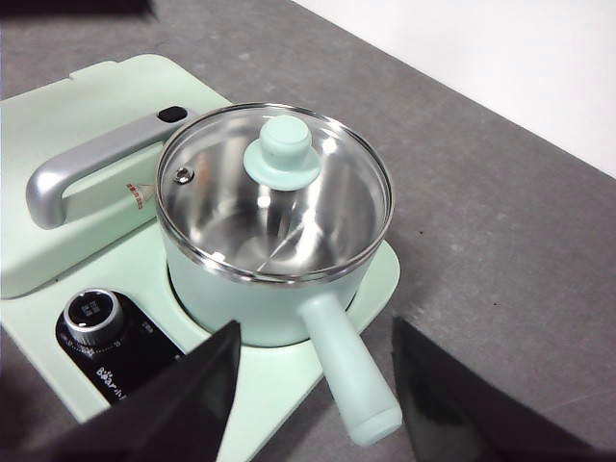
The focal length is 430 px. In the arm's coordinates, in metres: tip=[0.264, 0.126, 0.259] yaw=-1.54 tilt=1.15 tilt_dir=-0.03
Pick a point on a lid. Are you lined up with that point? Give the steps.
Lid: pixel (260, 166)
Going straight down, the gripper lands: below the image
Error right in the image: about -0.027 m
Error up in the image: about 0.150 m
Image right, in the arm's axes = (cos(yaw), sin(yaw)) = (cos(-1.54), sin(-1.54)) = (0.031, -1.000)
Image up, in the arm's axes = (-sin(yaw), cos(yaw)) = (1.000, 0.031)
Move = error right * image right + error up * image up = -0.027 * (0.031, -1.000) + 0.150 * (1.000, 0.031) = (0.149, 0.032) m
Goal = tip + move = (0.264, 0.126) + (0.149, 0.032) = (0.413, 0.158) m
Distance to move = sqrt(0.149^2 + 0.032^2) = 0.152 m
Lined up (within 0.02 m)? 0.152 >= 0.02, so no
